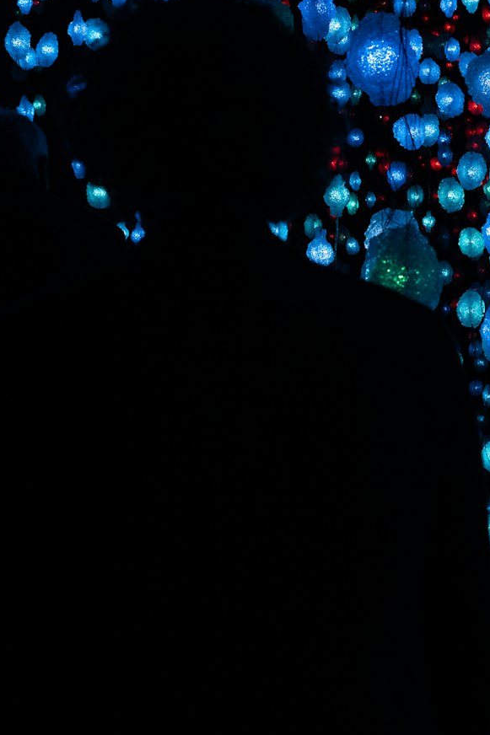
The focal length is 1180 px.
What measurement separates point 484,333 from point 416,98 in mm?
1090

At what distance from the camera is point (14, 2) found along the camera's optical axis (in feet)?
18.1

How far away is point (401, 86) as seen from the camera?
2.51m

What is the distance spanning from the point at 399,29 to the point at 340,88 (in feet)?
4.44

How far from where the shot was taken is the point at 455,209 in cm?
460

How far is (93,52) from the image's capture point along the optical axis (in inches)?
41.2

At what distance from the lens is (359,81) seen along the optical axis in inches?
101

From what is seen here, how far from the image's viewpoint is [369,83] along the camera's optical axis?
255 cm

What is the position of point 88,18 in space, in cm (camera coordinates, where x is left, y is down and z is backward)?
(70, -155, -521)

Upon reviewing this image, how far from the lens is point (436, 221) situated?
220 inches

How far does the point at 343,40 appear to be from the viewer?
3899mm

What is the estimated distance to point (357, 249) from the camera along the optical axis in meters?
5.25

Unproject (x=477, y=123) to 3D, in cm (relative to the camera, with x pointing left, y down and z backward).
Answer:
(-108, -114, -540)

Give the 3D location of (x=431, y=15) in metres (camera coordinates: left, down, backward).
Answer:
(-0.87, -1.64, -5.38)
